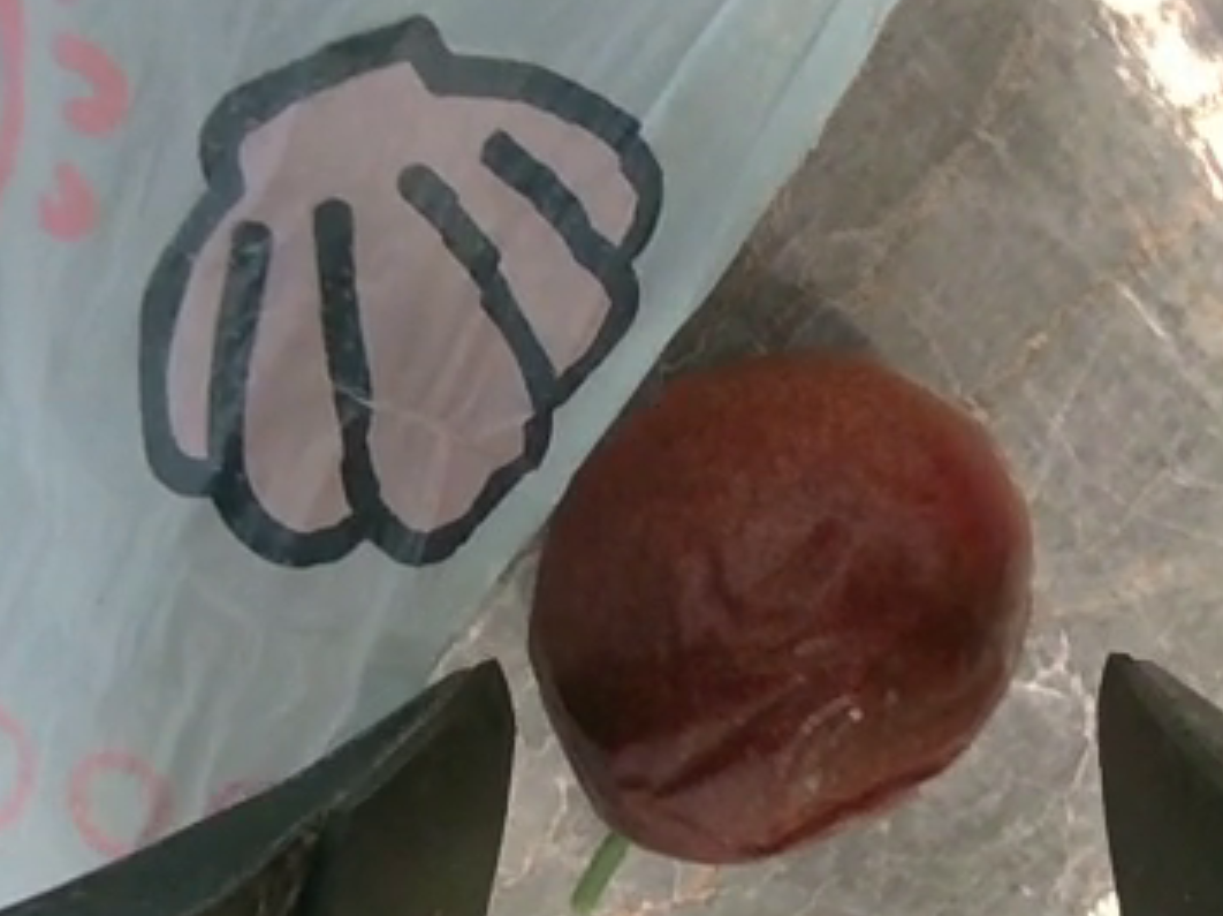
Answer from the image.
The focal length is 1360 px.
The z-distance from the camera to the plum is 14 cm.
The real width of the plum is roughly 6 cm.
